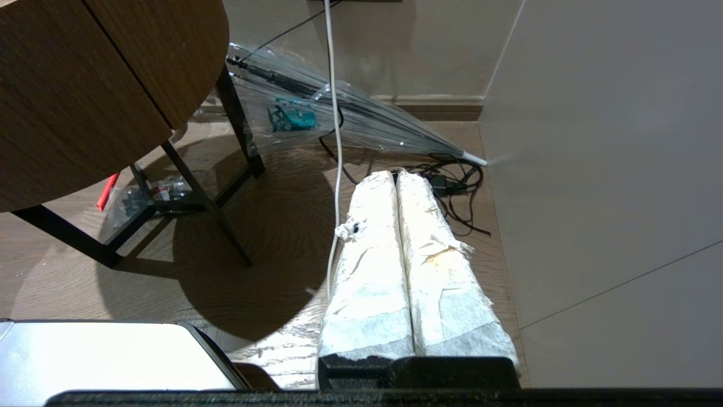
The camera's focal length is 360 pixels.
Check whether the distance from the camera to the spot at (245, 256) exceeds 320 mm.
Yep
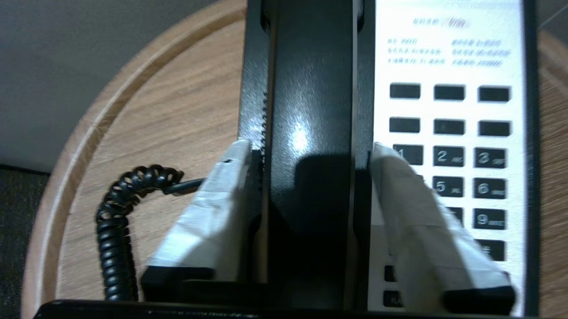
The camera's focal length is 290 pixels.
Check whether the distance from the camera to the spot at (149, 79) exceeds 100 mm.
Yep
